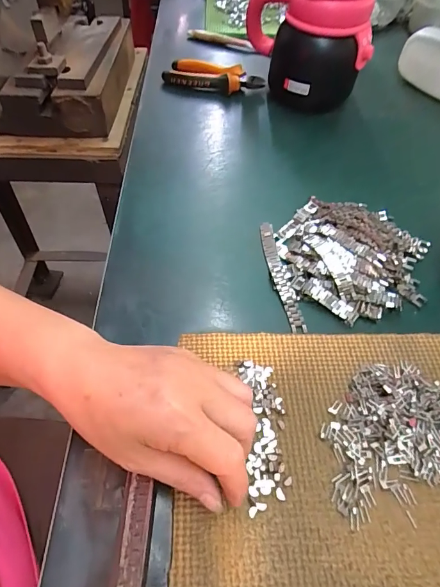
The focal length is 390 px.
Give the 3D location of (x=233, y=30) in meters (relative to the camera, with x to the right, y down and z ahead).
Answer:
(0.022, -0.470, 0.661)

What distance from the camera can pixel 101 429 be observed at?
0.727ft

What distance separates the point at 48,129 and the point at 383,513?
1.739ft

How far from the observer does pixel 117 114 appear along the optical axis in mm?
513

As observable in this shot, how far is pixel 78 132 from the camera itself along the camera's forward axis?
1.589 feet

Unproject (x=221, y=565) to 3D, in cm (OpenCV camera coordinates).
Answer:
(0.0, 15.9, 23.9)

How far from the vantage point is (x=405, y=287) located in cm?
37.0

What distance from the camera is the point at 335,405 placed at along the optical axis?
0.972ft

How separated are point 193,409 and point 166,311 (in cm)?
13.4

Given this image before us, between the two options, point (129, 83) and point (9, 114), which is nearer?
point (9, 114)

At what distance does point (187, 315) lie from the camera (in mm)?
340

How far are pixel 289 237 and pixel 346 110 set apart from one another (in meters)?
0.263

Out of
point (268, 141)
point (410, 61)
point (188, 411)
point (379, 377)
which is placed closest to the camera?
point (188, 411)

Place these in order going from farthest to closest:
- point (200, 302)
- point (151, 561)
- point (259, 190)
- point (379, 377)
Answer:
point (259, 190) > point (200, 302) > point (379, 377) > point (151, 561)

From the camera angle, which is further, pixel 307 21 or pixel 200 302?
pixel 307 21

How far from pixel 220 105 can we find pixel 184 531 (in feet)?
1.692

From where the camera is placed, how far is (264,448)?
0.274m

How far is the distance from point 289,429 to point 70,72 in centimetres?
46.5

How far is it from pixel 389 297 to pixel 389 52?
1.735 feet

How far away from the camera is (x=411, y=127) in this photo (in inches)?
20.52

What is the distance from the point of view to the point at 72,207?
1.538 m

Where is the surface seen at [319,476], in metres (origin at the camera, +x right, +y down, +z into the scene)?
(0.064, 0.119, 0.271)

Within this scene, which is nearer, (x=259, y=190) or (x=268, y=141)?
(x=259, y=190)
